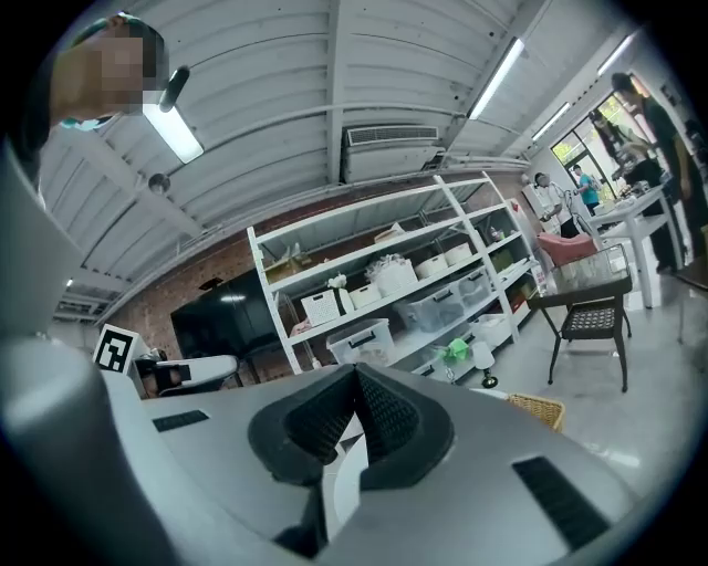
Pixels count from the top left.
1. Looking at this photo, would you say the point at column 409, row 282 is nearer to the camera than the point at column 387, row 311?
yes
2. Find the distance between the point at column 488, row 170 and the point at column 321, row 190. Use centimetres. Reply in plain English.
The estimated distance from the point at column 321, row 190 to the point at column 488, row 170 is 372 cm.
3. Please determine how far apart the point at column 387, row 311 and the point at column 287, row 316 are. Use centimetres. Reply in plain English.
As the crow flies, the point at column 387, row 311 to the point at column 287, row 316 is 110 cm.
4. Does the point at column 321, row 190 sit beyond the 320 cm mark from the camera?
no
5. How far does the point at column 335, row 187 sit from the point at column 300, row 360 in centimetres? Reply in plain English.
The actual distance between the point at column 300, row 360 and the point at column 335, row 187 is close to 212 cm.
6. I'm trying to tell which is farther from the camera, the point at column 300, row 360 or the point at column 488, row 170. Reply in plain English.
From the camera's viewpoint, the farther of the point at column 300, row 360 and the point at column 488, row 170 is the point at column 488, row 170.
